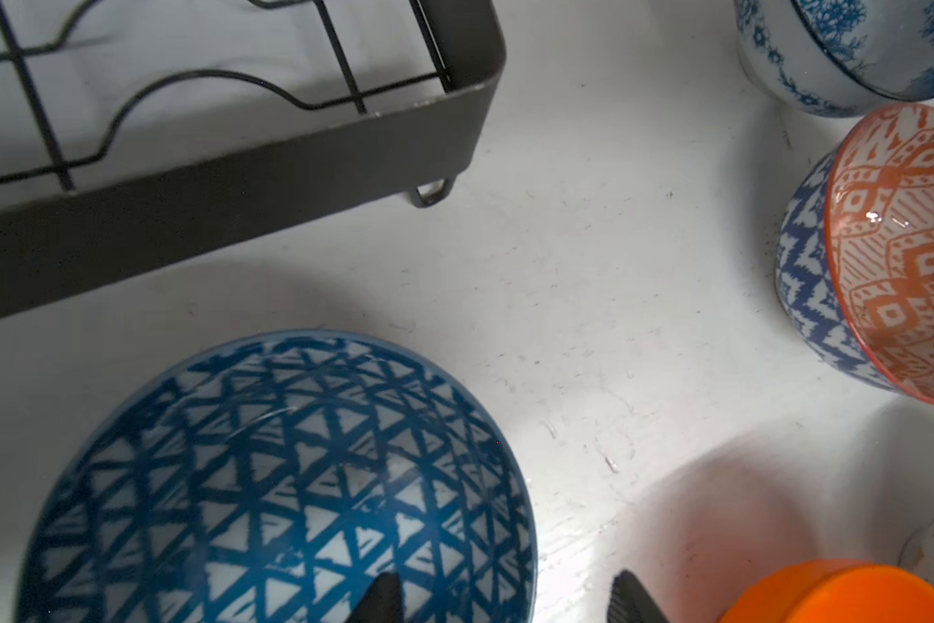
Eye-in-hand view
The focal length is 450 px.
(1) Which half of the picture would contain the part of the dish rack seen at 75,226, right or left, after a flip that keeps the top and bottom edges where they are?
Solution: right
(2) If the blue-white floral bowl seen at 860,25 were knocked straight sideways toward the farther of the photo's left and right edges, which edge would it head for, right or left?
Solution: left
